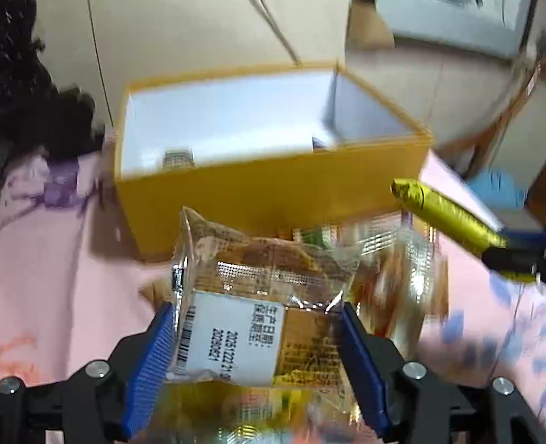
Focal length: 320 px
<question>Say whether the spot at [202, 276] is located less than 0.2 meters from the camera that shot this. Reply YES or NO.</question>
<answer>YES.</answer>
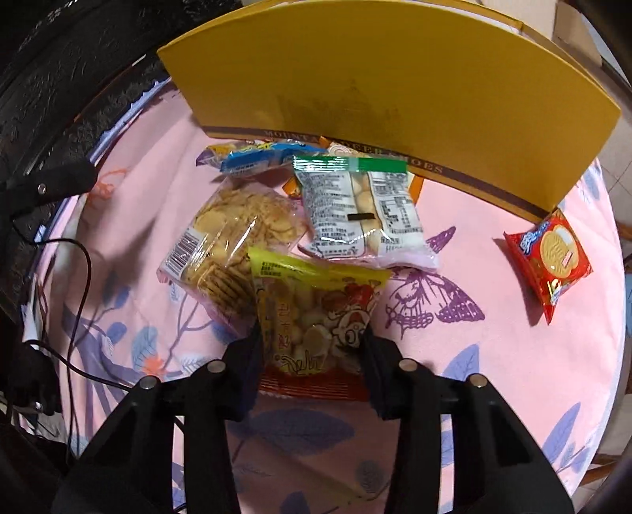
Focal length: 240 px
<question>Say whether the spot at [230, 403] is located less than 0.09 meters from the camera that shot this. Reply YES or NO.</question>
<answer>YES.</answer>
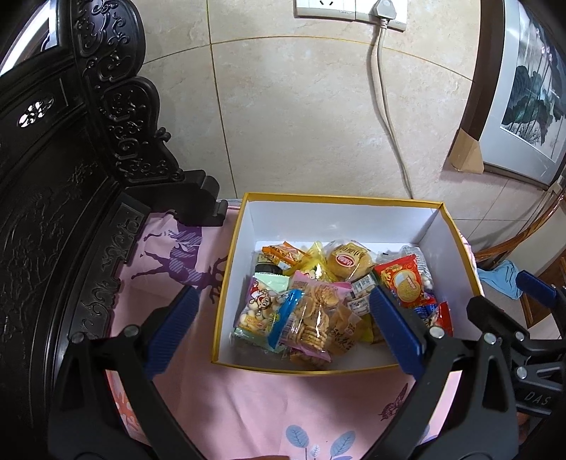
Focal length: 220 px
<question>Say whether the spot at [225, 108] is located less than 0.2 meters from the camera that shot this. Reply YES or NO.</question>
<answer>NO.</answer>
